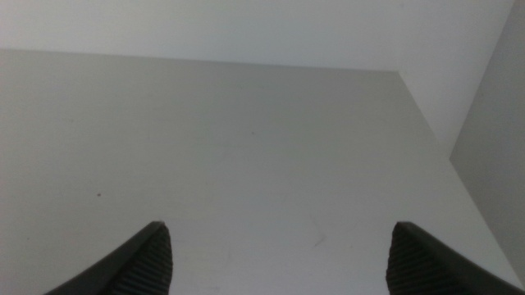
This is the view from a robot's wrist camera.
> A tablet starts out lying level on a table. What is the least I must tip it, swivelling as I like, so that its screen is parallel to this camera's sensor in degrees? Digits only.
53
